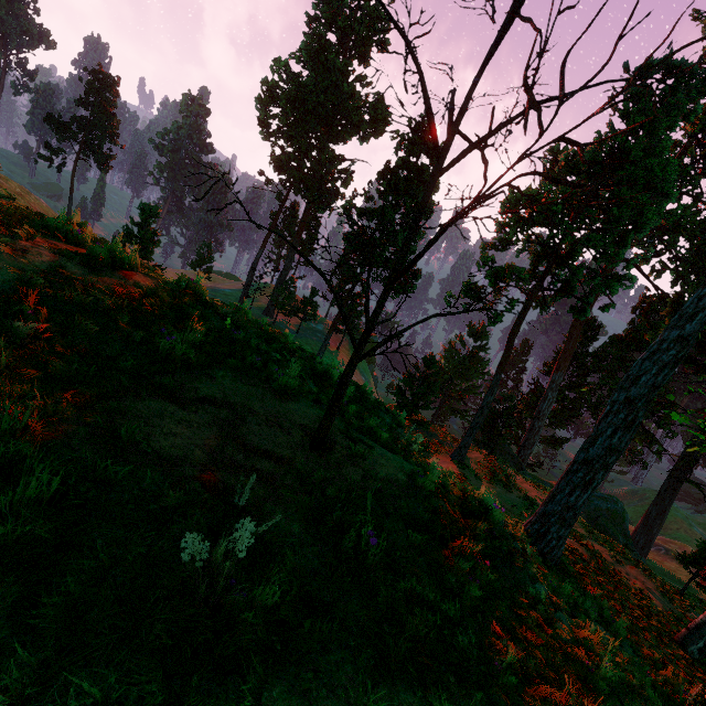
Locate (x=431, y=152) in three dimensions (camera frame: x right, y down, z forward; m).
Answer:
(6.16, -15.64, 27.58)

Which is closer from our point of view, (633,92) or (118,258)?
(118,258)

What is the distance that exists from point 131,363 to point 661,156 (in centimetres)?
2503

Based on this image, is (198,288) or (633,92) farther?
(633,92)

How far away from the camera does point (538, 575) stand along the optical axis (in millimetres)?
5988

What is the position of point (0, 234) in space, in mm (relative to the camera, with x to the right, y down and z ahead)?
(-4684, -1576, 4691)

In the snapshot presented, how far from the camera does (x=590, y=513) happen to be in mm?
28297

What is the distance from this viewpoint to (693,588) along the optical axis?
3497 centimetres

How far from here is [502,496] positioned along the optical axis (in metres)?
19.4

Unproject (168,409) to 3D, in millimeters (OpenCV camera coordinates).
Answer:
(-2019, 621, 3857)

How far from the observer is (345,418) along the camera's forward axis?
21.0 feet

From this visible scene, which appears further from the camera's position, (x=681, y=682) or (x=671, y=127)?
(x=671, y=127)

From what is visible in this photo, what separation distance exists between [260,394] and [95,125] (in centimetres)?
6828

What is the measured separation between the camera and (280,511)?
3.38m

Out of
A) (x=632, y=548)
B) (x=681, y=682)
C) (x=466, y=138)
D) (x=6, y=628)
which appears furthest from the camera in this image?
(x=632, y=548)

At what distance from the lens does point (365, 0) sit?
3966cm

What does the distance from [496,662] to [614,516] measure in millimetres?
33103

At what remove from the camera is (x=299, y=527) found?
3.33 metres

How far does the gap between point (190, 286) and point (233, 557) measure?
196 inches

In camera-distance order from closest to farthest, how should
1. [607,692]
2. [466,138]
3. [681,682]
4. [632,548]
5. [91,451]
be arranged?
1. [91,451]
2. [466,138]
3. [607,692]
4. [681,682]
5. [632,548]

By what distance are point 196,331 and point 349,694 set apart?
13.0 feet

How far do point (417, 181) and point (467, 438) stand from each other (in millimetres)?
19262

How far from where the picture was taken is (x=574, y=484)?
10.7 metres
